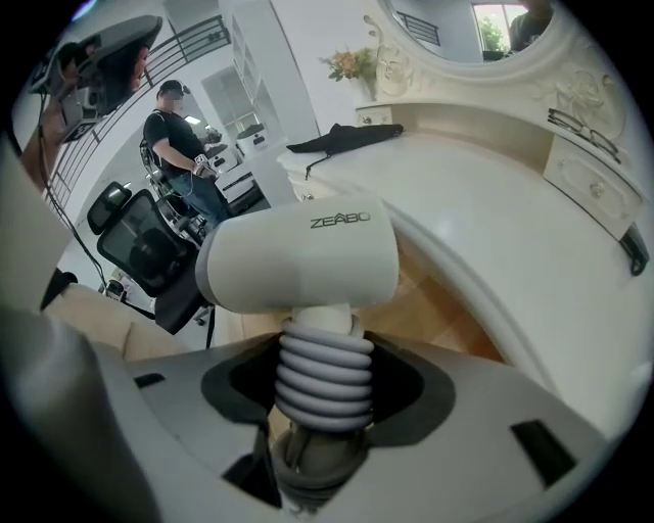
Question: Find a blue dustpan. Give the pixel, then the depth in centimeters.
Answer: blue dustpan not visible

Question: Would the ribbed grey handle seen at (323, 380) be more than 13 centimetres from the camera in this shot? Answer yes or no.
Answer: no

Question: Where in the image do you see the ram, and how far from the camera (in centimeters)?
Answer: not in frame

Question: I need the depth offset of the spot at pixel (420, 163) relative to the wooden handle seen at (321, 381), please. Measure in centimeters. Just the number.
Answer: can't see any wooden handle

